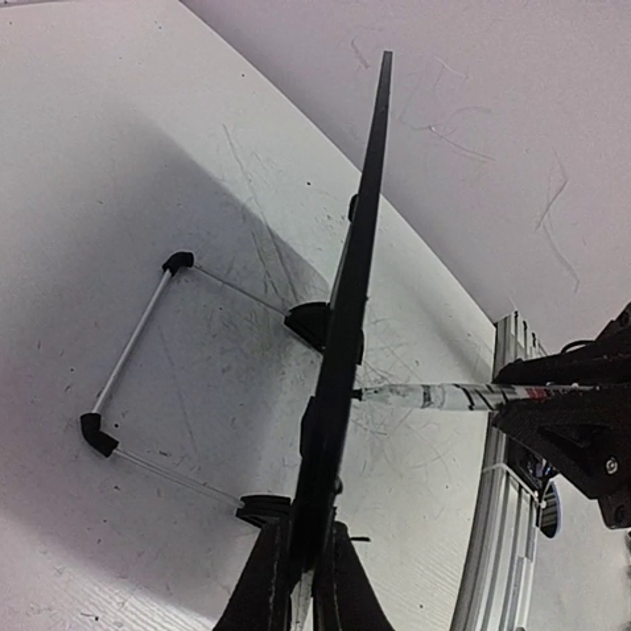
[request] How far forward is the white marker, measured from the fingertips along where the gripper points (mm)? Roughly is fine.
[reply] 66 millimeters.
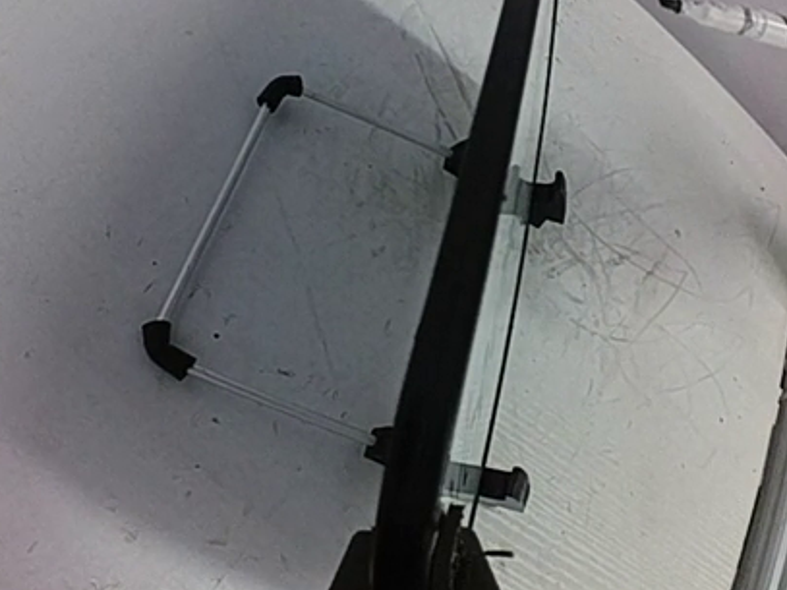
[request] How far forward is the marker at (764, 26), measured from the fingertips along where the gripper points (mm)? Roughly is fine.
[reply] 121 millimeters.
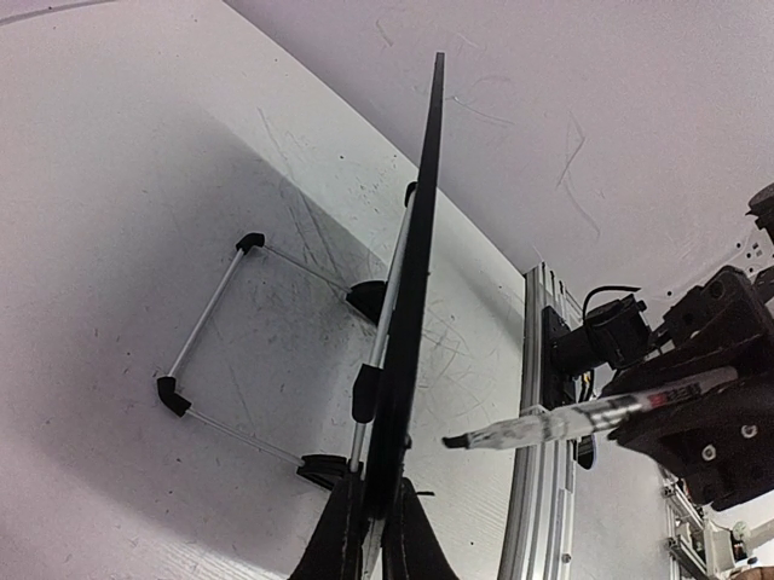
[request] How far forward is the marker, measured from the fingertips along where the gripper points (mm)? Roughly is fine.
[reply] 15 millimeters.
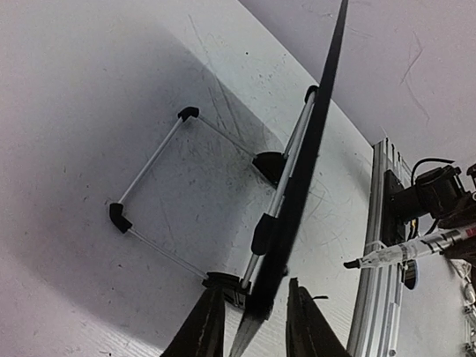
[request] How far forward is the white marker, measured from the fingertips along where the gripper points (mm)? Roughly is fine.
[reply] 28 millimeters.
